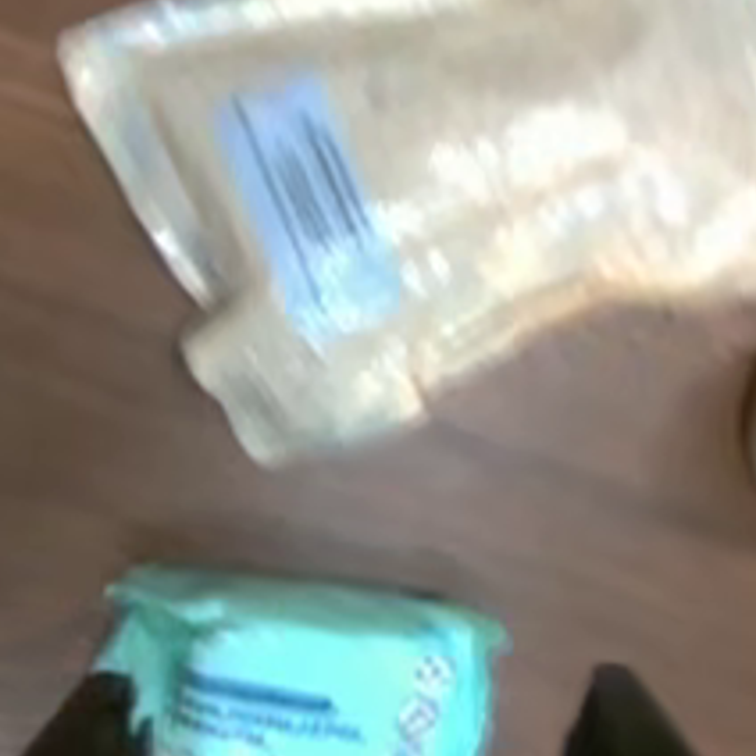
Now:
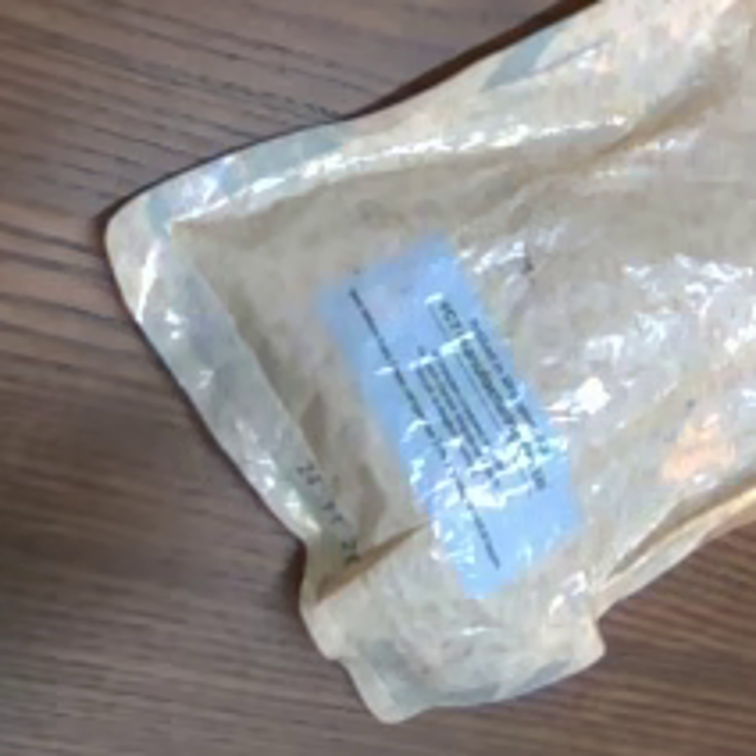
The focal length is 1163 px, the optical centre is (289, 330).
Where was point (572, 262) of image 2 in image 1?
[412, 100]
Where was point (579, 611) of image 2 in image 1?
[400, 369]
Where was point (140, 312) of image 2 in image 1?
[85, 110]
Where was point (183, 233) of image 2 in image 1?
[119, 53]
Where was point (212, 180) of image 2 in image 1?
[143, 12]
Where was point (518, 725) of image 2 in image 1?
[372, 486]
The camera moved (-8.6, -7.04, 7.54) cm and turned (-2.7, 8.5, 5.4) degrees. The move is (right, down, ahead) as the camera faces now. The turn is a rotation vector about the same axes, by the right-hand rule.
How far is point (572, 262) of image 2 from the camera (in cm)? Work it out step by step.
Match in image 1: (412, 100)
Lens distortion: small
With the camera's turn undone = (412, 100) rotated by (2.7, -8.5, -5.4) degrees = (215, 41)
Parallax in x = 215 - 572 = -357 px
Pixels from centre = 215 - 289 = -74 px
Depth = (focal length × move right - pixels from centre × move ahead) / parallax = (1163 × (-8.6) - (-74) × 7.54) / (-357) = (-10001.8 - (-557.96)) / (-357) = -9443.84 / (-357) = 26.5 cm
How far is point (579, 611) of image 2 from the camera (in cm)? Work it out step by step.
Match in image 1: (400, 369)
Lens distortion: small
With the camera's turn undone = (400, 369) rotated by (2.7, -8.5, -5.4) degrees = (228, 312)
Parallax in x = 228 - 579 = -351 px
Pixels from centre = 228 - 289 = -61 px
Depth = (focal length × move right - pixels from centre × move ahead) / parallax = (1163 × (-8.6) - (-61) × 7.54) / (-351) = (-10001.8 - (-459.94)) / (-351) = -9541.86 / (-351) = 27.2 cm
